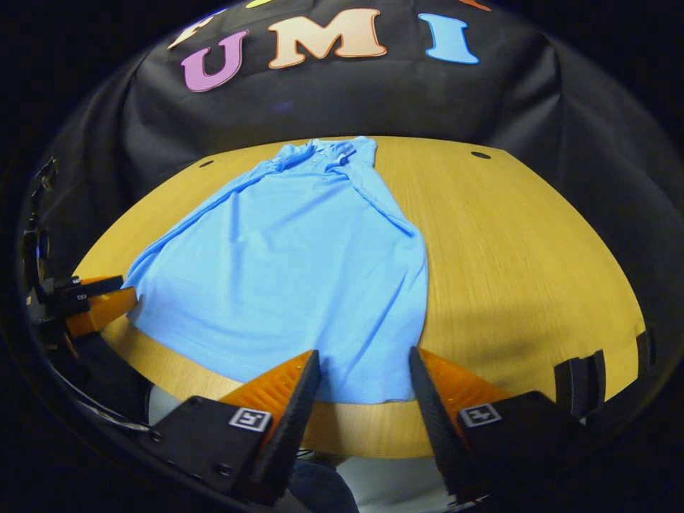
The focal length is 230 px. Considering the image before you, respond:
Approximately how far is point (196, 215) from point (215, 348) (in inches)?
10.47

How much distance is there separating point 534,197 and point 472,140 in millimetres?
409

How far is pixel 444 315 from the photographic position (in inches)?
6.41

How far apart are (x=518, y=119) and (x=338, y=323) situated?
87.4 cm

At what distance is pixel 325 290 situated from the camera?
0.656 ft

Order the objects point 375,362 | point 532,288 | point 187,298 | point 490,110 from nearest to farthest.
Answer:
point 375,362
point 532,288
point 187,298
point 490,110

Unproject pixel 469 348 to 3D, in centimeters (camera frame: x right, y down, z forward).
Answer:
(9.4, 7.8, 13.8)

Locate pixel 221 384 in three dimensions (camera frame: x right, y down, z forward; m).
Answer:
(-0.099, 0.113, 0.134)

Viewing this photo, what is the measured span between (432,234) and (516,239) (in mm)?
117

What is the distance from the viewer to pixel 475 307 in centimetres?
16.3

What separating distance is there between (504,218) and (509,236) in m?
0.045

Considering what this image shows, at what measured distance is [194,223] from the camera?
31.2 centimetres

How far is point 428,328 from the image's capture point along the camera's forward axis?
15.7cm

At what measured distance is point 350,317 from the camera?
0.576 feet

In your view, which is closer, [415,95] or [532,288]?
[532,288]

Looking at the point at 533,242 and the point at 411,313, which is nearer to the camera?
the point at 411,313

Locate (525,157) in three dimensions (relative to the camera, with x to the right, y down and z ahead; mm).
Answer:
(650, -419, 544)

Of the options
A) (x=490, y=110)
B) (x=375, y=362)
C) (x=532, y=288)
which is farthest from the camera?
(x=490, y=110)

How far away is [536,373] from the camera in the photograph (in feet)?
0.344

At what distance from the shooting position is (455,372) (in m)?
0.099

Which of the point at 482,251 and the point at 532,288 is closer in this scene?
the point at 532,288

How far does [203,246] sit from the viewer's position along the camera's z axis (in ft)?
0.866

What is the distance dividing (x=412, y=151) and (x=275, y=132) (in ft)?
1.507
